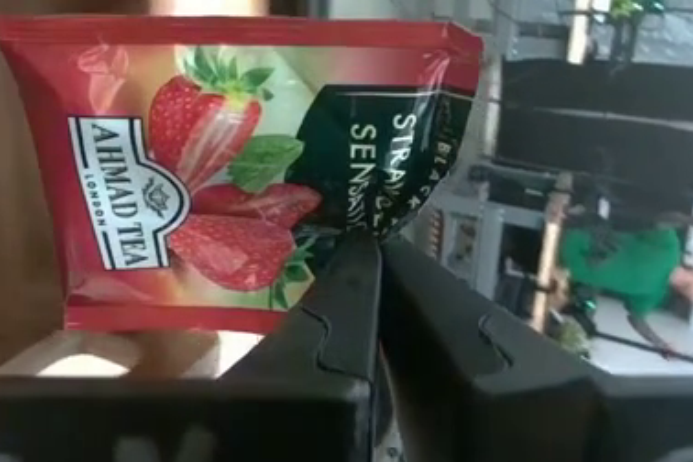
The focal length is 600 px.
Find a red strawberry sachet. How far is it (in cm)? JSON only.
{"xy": [241, 136], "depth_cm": 9.7}
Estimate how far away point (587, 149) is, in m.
3.23
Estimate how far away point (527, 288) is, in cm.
322.3
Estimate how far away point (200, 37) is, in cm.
9.0
